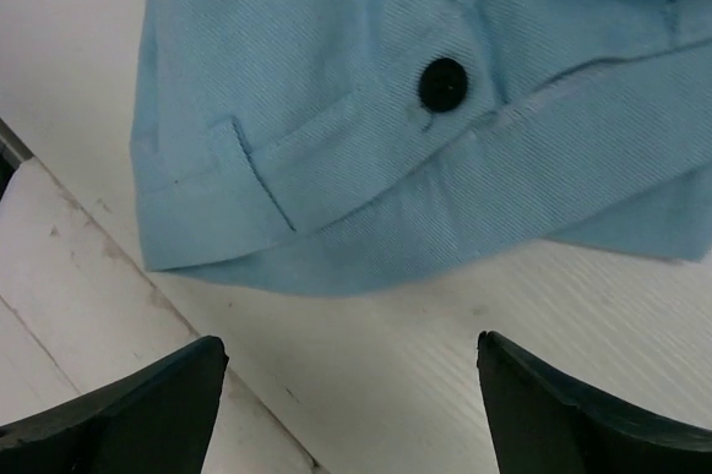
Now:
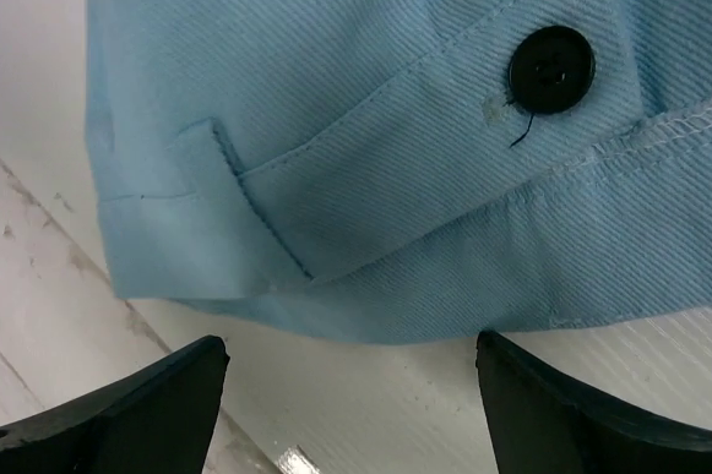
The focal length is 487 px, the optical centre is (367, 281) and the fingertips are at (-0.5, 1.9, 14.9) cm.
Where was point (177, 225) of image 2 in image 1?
[202, 197]
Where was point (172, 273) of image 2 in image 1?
[196, 242]
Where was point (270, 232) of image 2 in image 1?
[268, 195]
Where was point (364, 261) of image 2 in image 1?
[333, 218]
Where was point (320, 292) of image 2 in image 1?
[301, 246]
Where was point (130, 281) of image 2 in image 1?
[160, 254]
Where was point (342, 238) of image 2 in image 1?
[317, 200]
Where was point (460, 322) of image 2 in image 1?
[401, 266]
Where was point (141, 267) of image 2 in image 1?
[171, 241]
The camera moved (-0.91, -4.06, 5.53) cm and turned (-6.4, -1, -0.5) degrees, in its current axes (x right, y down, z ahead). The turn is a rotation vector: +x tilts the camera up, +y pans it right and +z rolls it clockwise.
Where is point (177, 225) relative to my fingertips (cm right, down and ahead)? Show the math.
In image 1: (202, 197)
Lens distortion: small
Without the rotation = (202, 197) rotated by (6.4, 1, 0.5) degrees = (208, 139)
Parallax in y = 139 - 225 = -86 px
Pixels from centre = 139 - 281 = -142 px
Depth = (focal length * move down - pixels from centre * move ahead) / parallax = (487 * (-4.06) - (-142) * 5.53) / (-86) = (-1977.22 - (-785.26)) / (-86) = -1191.96 / (-86) = 13.9 cm
Right of the camera = (x - centre x) * depth / focal length = (177 - 367) * 13.9 / 487 = -5.4 cm
Down from the camera = (y - centre y) * depth / focal length = (225 - 281) * 13.9 / 487 = -1.6 cm
Offset = (right, down, depth) - fingertips = (-5.4, -1.6, 13.9) - (-0.5, 1.9, 14.9) = (-4.9, -3.5, -1.0) cm
Would the fingertips close on that exact spot? no
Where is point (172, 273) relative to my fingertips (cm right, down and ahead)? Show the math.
In image 1: (196, 242)
Lens distortion: small
Without the rotation = (196, 242) rotated by (6.4, 1, 0.5) degrees = (204, 185)
Parallax in y = 185 - 273 = -88 px
Pixels from centre = 185 - 281 = -96 px
Depth = (focal length * move down - pixels from centre * move ahead) / parallax = (487 * (-4.06) - (-96) * 5.53) / (-88) = (-1977.22 - (-530.88)) / (-88) = -1446.34 / (-88) = 16.4 cm
Right of the camera = (x - centre x) * depth / focal length = (172 - 367) * 16.4 / 487 = -6.6 cm
Down from the camera = (y - centre y) * depth / focal length = (273 - 281) * 16.4 / 487 = -0.3 cm
Offset = (right, down, depth) - fingertips = (-6.6, -0.3, 16.4) - (-0.5, 1.9, 14.9) = (-6.1, -2.2, 1.5) cm
Would the fingertips close on that exact spot? no
